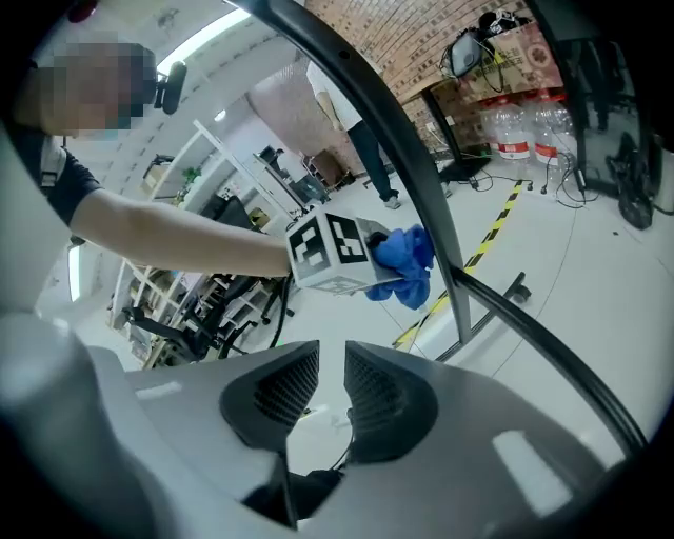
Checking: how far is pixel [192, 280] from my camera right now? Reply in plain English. From where the picture was taken, pixel [192, 280] is about 1387 millimetres away.
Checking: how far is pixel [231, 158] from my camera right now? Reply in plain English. From where the picture was taken, pixel [231, 158] is about 1219 millimetres away.
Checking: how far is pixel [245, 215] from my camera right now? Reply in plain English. From where the picture was taken, pixel [245, 215] is about 1257 millimetres away.
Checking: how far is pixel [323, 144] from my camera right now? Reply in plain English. From where the picture was taken, pixel [323, 144] is about 3166 millimetres away.
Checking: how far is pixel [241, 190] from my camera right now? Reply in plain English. From where the picture was taken, pixel [241, 190] is about 1419 millimetres away.
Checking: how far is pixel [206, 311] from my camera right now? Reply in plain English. From where the picture was taken, pixel [206, 311] is about 1622 millimetres away.
